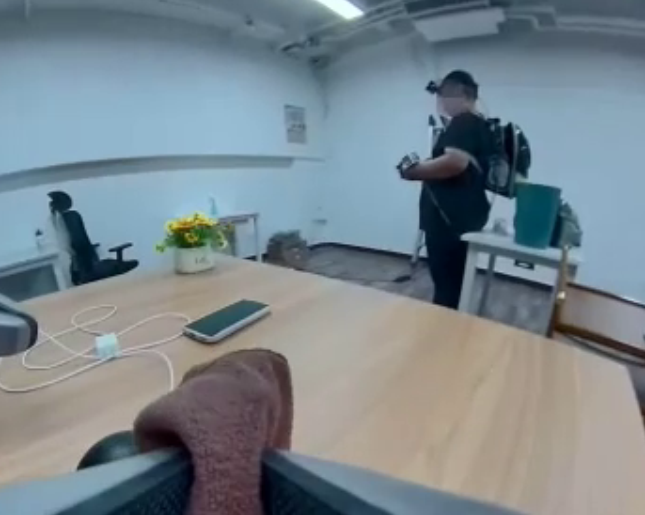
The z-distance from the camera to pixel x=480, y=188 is 5.1 feet.
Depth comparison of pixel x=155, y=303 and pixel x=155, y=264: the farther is pixel x=155, y=264.
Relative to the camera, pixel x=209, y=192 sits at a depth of 10.6 feet.
